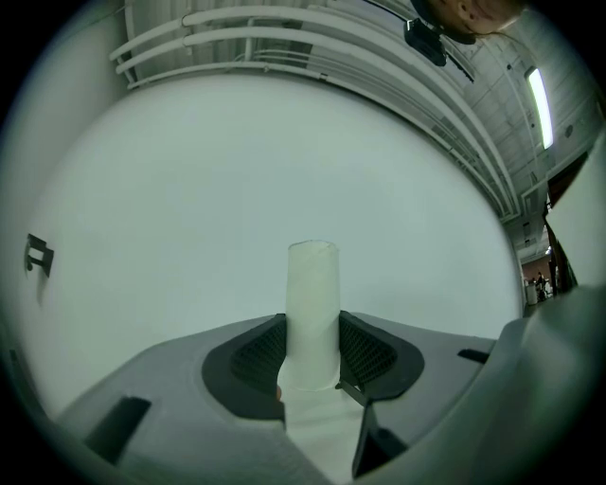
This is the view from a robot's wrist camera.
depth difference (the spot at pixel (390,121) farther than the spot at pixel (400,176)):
11.5 in
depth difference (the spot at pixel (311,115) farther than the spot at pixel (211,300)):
11.0 in
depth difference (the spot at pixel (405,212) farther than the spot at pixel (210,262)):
6.4 in
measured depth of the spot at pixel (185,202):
9.6 in
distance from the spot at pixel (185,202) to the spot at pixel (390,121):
49.9 in
